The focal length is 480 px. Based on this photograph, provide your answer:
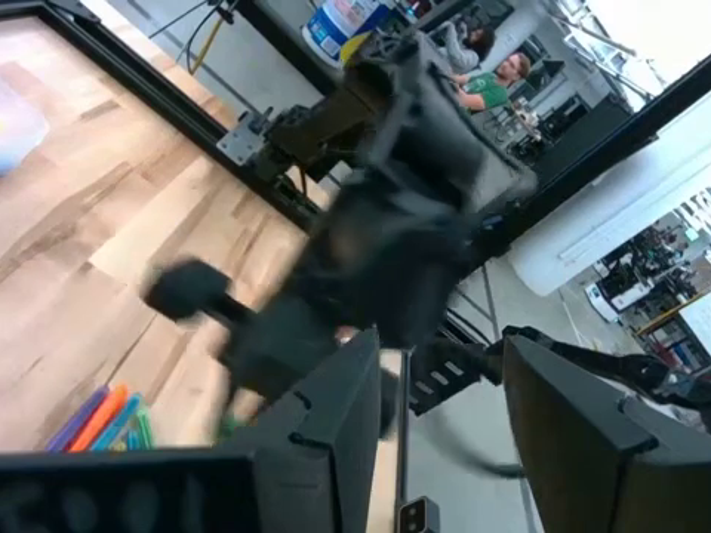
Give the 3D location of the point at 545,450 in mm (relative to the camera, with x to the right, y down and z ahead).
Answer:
(33, 32, 80)

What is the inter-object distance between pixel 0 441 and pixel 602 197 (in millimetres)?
3768

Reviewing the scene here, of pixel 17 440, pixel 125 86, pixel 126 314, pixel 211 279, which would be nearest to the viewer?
pixel 211 279

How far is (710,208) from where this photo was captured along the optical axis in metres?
4.08

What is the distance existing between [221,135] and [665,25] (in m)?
4.26

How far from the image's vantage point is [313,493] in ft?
0.17

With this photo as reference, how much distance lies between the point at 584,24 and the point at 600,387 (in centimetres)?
478.2

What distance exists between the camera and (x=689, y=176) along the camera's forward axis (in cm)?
318.3

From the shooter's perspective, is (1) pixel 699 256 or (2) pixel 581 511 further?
(1) pixel 699 256

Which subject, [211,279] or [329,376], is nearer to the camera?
[329,376]

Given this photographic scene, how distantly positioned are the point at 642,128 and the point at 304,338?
797 mm

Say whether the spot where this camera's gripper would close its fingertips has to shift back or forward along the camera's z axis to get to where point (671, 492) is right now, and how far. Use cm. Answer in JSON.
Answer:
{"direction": "back", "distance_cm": 5.9}

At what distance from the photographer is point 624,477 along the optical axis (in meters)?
0.06

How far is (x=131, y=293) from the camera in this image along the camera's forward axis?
1.579 ft

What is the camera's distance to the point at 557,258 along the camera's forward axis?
368.0cm

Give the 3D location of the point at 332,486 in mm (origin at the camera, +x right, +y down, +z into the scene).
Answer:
(-3, 28, 62)

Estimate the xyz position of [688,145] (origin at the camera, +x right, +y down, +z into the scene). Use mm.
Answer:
(2333, -850, 3134)

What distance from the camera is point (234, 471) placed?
0.04m

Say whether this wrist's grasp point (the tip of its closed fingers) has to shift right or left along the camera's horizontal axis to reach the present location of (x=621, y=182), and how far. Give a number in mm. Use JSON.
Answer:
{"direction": "right", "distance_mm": 1937}

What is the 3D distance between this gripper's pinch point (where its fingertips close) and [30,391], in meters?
0.39

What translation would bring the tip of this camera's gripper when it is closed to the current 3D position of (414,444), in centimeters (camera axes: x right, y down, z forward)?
(6.3, 23.5, 57.0)

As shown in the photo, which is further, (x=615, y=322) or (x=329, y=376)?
(x=615, y=322)

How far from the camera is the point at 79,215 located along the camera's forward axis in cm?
49.3

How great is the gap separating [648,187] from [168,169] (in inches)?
140.72

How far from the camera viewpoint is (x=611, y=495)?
0.06 meters

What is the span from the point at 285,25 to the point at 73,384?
0.76 meters

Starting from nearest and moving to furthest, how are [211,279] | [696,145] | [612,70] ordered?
[211,279] → [696,145] → [612,70]
